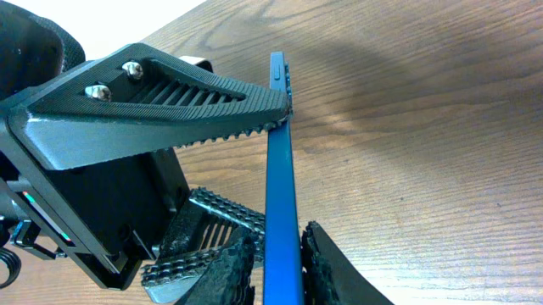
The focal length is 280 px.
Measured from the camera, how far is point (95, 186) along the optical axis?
4.32 inches

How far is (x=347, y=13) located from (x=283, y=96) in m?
0.330

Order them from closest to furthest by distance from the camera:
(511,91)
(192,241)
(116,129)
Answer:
(116,129) → (192,241) → (511,91)

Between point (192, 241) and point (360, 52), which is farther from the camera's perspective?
point (360, 52)

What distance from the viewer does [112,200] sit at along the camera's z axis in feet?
0.392

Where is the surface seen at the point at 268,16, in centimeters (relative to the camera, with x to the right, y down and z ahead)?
(-0.1, -21.1, 43.0)

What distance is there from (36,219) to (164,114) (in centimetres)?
7.9

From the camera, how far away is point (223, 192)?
38.7cm

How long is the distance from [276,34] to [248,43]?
4.9 cm

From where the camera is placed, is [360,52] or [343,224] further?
[360,52]

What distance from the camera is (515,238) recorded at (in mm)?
236

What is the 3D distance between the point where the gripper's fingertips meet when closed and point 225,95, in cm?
5.8

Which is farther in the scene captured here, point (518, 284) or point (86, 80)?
point (518, 284)

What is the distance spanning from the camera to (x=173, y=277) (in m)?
0.134

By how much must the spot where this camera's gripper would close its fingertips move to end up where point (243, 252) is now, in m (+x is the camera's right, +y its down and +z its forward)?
(-0.007, -0.004, -0.012)

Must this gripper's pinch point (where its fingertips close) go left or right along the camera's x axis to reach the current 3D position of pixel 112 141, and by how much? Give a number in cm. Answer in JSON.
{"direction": "left", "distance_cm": 4.8}

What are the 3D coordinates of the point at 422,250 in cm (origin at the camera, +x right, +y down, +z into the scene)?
(14.8, 9.6, 26.4)

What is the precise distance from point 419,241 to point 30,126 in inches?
11.86

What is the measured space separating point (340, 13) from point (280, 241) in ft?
1.245

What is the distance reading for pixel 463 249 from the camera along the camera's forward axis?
0.250 meters

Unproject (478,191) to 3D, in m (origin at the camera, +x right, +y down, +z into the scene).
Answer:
(0.196, 0.038, 0.255)

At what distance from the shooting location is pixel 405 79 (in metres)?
0.311

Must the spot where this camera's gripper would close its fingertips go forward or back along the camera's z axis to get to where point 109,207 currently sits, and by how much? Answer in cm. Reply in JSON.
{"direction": "forward", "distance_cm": 2.3}

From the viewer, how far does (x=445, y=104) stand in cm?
28.6

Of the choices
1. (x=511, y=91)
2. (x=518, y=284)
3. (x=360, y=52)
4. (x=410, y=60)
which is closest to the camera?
(x=518, y=284)

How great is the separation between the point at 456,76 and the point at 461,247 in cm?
17.3

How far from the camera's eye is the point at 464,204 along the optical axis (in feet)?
0.845
